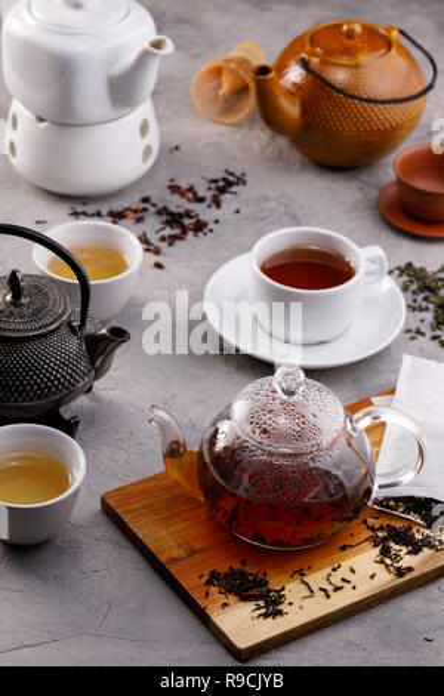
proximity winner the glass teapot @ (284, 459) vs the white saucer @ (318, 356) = glass teapot
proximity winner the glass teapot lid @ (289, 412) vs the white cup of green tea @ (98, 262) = glass teapot lid
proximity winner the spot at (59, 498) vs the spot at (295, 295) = spot at (59, 498)
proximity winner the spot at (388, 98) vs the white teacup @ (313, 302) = white teacup @ (313, 302)
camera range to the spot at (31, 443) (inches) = 41.8
